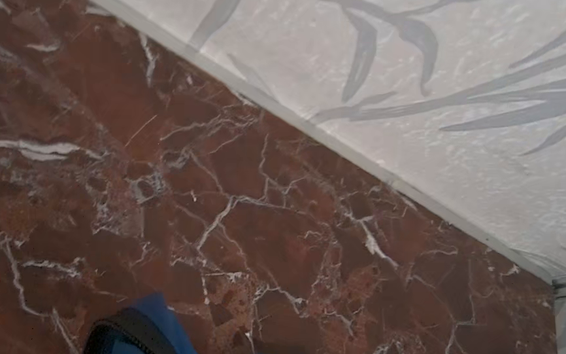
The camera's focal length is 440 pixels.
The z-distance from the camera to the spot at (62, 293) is 37.3 cm.
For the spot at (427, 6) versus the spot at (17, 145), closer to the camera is the spot at (17, 145).
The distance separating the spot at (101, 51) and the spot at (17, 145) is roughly 14.8 cm.
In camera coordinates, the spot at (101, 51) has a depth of 48.2 cm.
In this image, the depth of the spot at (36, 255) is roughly 36.9 cm.
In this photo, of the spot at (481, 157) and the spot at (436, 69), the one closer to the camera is the spot at (436, 69).
